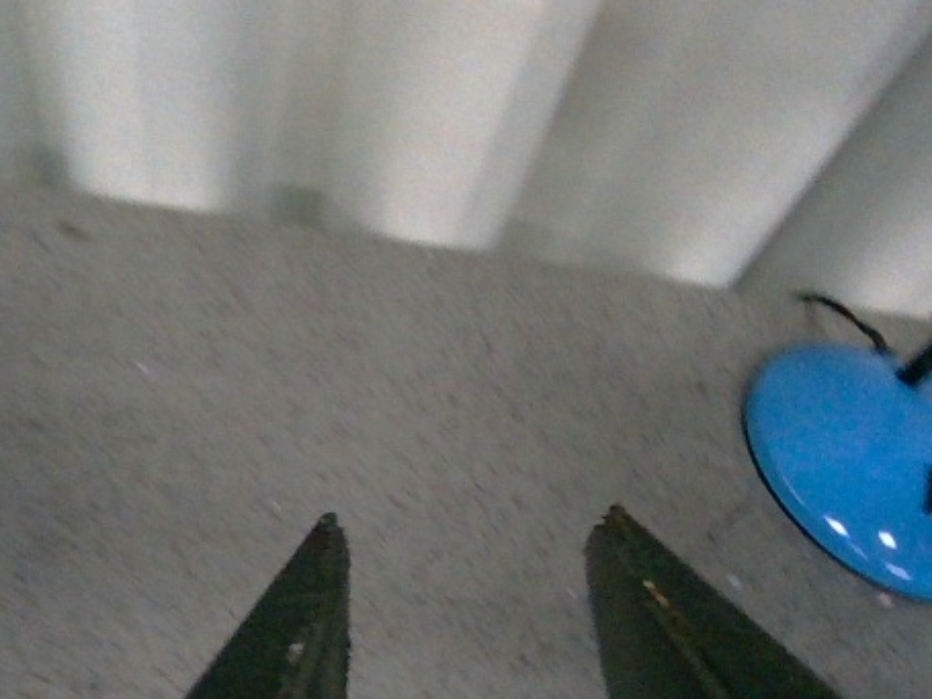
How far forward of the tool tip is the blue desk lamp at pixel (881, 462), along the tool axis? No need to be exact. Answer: Looks like 23 centimetres.
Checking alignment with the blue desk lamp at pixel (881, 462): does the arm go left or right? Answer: Confirmed: right.
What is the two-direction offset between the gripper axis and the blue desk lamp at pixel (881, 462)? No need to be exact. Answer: Move 22 centimetres to the right and 16 centimetres down.
